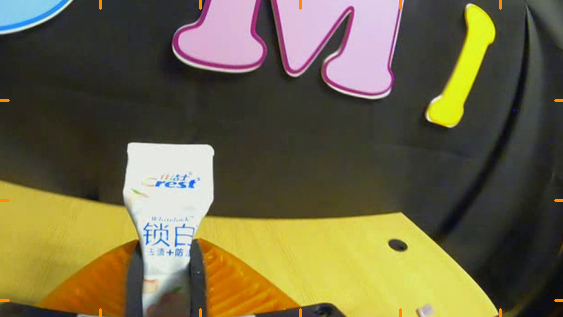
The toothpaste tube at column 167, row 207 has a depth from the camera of 13 centimeters.
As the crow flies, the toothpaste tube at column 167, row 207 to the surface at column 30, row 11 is 29 centimeters.
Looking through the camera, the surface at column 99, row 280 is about 9 centimeters away.
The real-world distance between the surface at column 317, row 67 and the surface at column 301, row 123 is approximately 9 centimeters.
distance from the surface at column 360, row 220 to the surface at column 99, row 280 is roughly 63 centimeters
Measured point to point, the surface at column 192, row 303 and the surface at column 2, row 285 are 32 centimeters apart.
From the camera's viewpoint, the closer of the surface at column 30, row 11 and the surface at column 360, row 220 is the surface at column 30, row 11.
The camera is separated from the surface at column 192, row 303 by 9 centimeters.
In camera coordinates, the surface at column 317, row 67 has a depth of 37 centimeters.
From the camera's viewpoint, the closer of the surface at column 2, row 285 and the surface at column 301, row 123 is the surface at column 2, row 285.
